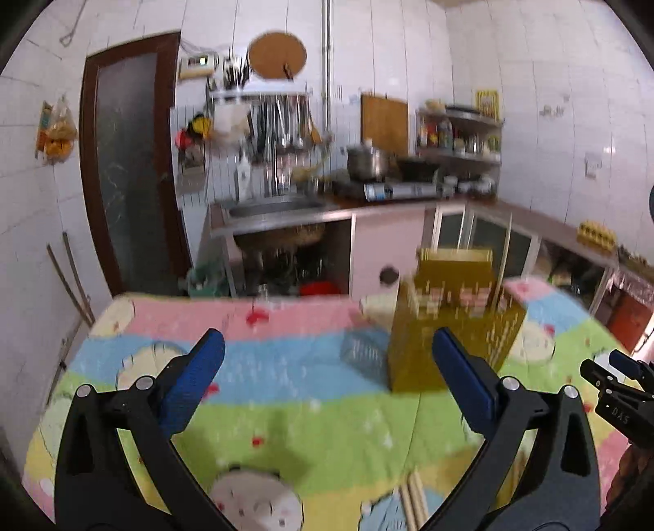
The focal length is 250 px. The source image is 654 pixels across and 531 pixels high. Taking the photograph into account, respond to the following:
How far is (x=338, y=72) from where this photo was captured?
132.3 centimetres

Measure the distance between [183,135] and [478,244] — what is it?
189.8 centimetres

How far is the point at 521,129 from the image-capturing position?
52.06 inches

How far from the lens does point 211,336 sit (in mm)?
100

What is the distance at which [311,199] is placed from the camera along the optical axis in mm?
1306

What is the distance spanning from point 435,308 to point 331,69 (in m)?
1.62

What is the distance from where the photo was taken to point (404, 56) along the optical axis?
144.5 centimetres

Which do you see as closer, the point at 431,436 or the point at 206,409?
the point at 431,436

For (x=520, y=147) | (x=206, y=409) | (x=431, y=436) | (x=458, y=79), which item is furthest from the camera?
(x=458, y=79)

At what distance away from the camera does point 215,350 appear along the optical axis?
0.10m

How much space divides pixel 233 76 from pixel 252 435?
4.955 feet

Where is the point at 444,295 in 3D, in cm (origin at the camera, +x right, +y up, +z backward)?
(14.9, -4.5, -29.6)

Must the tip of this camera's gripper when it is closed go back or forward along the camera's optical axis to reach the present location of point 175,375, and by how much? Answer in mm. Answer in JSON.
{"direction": "back", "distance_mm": 61}

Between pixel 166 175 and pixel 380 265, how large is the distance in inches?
52.15

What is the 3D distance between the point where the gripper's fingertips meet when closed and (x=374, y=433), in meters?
0.19

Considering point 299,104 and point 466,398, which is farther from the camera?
point 299,104

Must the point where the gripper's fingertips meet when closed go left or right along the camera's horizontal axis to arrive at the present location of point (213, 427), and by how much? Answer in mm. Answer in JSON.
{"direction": "left", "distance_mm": 130}

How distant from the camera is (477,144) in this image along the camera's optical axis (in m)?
1.55

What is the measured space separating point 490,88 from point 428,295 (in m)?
2.24

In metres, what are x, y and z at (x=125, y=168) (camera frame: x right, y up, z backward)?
(-1.153, 0.525, -1.033)

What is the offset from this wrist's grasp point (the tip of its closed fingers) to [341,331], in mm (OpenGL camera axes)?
(23, -75, -251)

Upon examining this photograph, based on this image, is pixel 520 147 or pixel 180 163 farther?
pixel 520 147

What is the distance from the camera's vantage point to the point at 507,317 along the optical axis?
221mm

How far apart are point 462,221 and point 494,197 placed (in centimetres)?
57.9

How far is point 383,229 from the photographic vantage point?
1.28m

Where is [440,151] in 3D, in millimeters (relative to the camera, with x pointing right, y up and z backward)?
(876, 834, -1679)

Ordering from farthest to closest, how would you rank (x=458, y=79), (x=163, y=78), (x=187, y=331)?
(x=458, y=79), (x=163, y=78), (x=187, y=331)
